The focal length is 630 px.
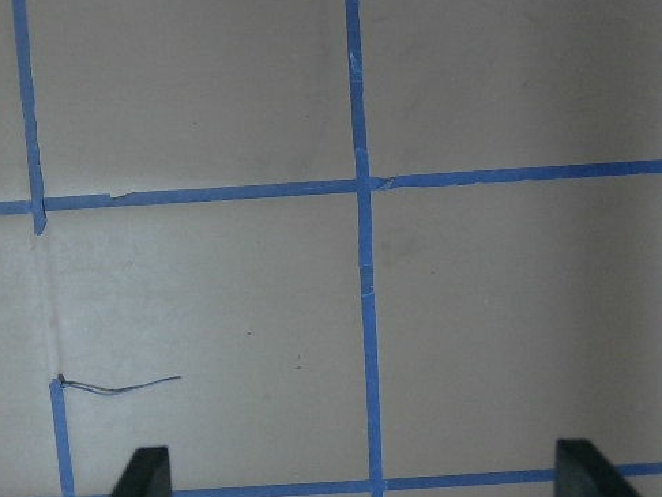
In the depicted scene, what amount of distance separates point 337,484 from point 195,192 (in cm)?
25.7

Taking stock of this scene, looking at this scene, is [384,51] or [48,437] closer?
[384,51]

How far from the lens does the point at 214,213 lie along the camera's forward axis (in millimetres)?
476

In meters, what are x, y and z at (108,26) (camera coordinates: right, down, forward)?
(-0.163, -0.162, 0.454)

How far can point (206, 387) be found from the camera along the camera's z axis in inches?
19.54

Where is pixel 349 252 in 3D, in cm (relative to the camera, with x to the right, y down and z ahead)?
(1.4, 0.3, 48.4)

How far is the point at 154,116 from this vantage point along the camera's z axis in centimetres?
46.4

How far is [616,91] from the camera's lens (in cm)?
47.3

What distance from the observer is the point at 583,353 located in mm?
502

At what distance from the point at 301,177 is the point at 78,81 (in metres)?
0.179

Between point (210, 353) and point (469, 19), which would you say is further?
point (210, 353)

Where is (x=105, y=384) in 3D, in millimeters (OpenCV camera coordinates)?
(-176, 106, 493)

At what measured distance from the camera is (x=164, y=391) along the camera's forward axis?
496 millimetres

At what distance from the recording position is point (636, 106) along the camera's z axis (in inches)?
18.70

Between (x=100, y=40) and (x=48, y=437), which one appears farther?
(x=48, y=437)

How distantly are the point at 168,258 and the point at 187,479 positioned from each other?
179 mm

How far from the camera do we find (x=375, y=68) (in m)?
0.465

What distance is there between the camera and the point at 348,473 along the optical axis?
511 mm

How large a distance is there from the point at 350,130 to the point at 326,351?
172mm

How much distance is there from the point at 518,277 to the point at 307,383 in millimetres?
183

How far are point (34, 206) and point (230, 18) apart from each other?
0.203 m
